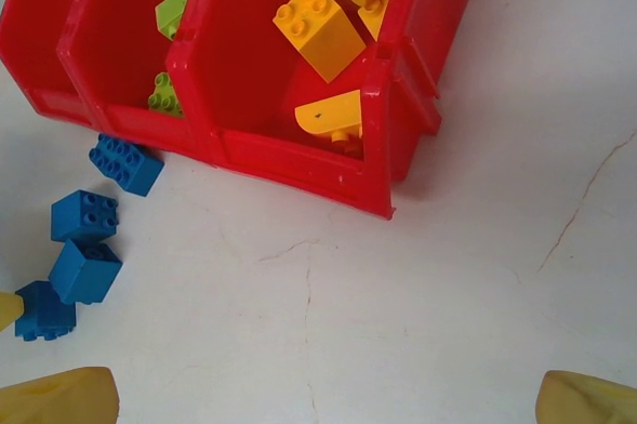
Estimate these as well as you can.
The gap from the gripper tips to the tray @ (x=302, y=151) is around fourteen centimetres.
Lining my fingers up with the blue legos @ (x=83, y=270) takes a sideways move of eighteen centimetres left.
Measured along the approach axis, the fingertips are short of the blue legos @ (x=83, y=270) by twenty centimetres.
